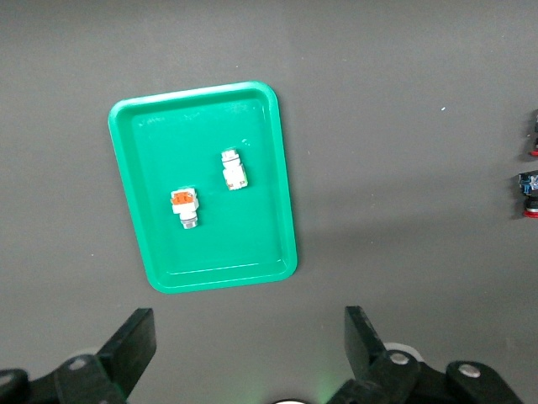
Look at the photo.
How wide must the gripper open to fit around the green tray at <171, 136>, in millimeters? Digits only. 261
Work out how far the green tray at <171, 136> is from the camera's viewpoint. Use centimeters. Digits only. 53.1
